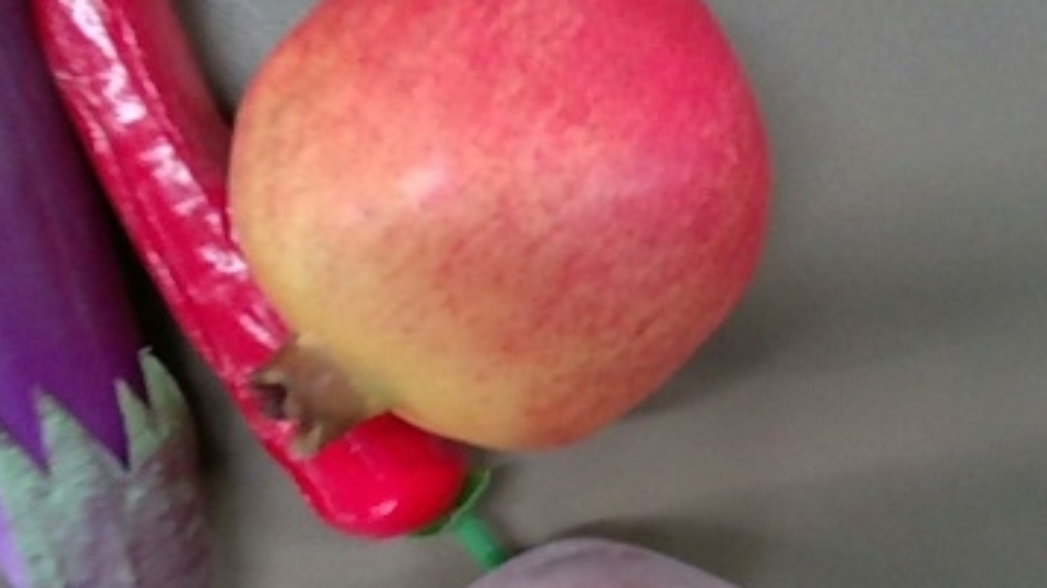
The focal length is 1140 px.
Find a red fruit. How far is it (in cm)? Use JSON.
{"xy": [498, 174], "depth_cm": 14.6}
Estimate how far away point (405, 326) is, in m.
0.15
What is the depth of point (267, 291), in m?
0.16
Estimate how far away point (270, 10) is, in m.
0.20
